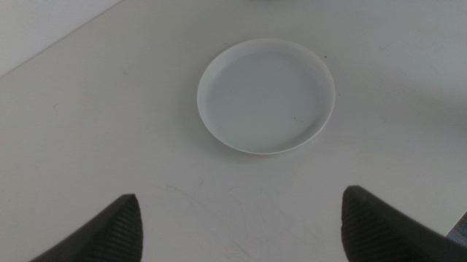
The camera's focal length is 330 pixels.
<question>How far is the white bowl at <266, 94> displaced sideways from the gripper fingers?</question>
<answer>Right by 4.5 centimeters.</answer>
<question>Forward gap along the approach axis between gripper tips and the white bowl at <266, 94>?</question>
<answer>36.3 centimeters.</answer>
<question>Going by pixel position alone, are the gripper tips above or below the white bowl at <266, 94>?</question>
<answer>Below.</answer>
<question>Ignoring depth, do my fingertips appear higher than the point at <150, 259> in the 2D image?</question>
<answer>Yes.</answer>
